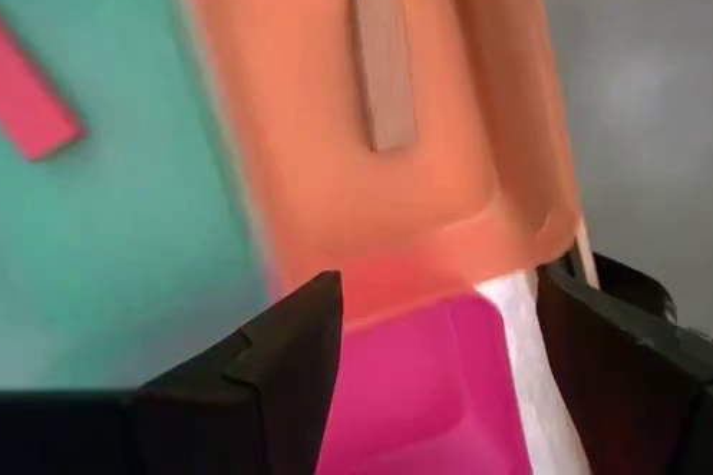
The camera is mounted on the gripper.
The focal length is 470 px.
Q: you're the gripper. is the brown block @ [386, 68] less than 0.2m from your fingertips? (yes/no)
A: yes
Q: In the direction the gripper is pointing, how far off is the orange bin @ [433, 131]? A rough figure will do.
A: 16cm
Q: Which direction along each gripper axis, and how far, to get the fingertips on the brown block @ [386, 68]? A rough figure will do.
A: left: 1cm, up: 4cm and forward: 15cm
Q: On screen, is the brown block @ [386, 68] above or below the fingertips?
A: above
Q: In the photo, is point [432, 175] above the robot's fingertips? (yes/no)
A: yes
